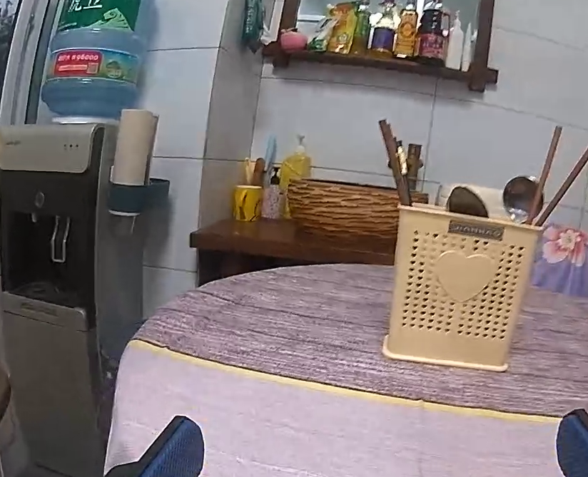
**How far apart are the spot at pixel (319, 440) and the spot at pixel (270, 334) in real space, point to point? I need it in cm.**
19.7 centimeters.

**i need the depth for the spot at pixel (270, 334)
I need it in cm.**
46.9 centimeters.

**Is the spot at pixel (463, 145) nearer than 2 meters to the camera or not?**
Yes.

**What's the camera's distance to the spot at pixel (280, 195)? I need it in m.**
1.351 meters.

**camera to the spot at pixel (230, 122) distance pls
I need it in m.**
1.261 meters.

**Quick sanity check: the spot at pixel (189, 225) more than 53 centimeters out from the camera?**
Yes.

